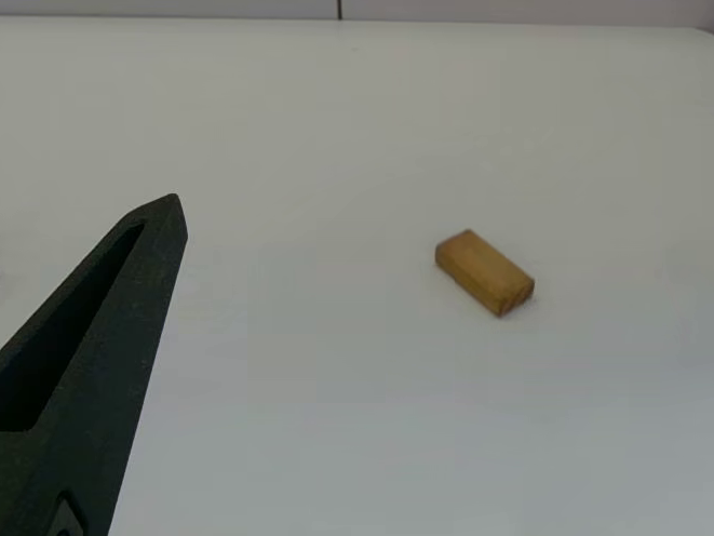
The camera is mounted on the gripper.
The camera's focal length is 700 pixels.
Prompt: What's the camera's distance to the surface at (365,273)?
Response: It's 433 mm away.

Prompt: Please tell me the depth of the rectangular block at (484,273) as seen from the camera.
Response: The rectangular block at (484,273) sits about 407 mm away.

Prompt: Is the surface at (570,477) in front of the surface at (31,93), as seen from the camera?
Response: Yes.

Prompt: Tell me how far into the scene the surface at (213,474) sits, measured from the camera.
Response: Estimated at 339 mm.

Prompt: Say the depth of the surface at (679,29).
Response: The camera is 652 mm from the surface at (679,29).

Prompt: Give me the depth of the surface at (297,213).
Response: Its depth is about 477 mm.

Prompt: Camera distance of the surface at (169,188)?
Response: That's 502 mm.

